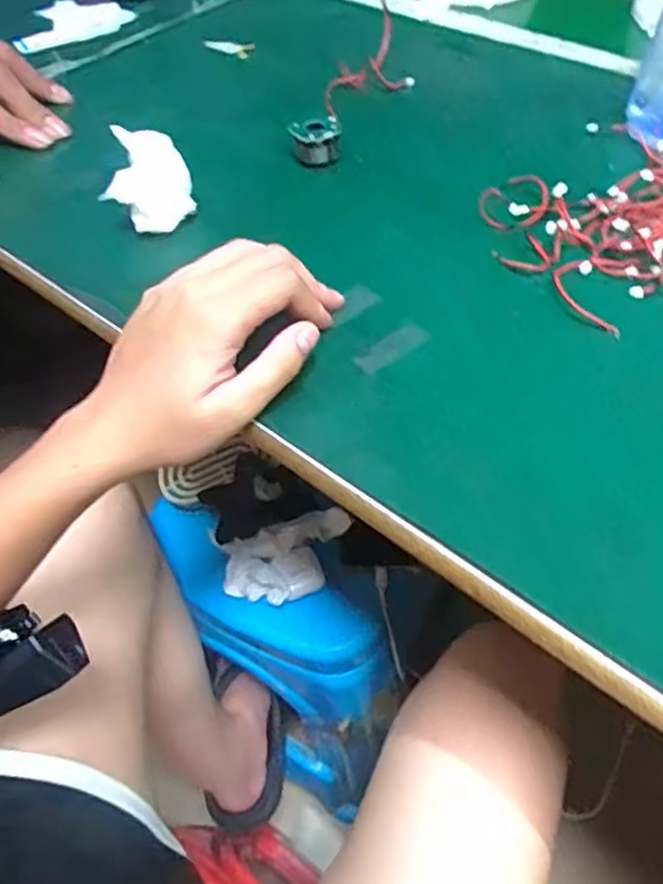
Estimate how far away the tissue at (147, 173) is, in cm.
38.5
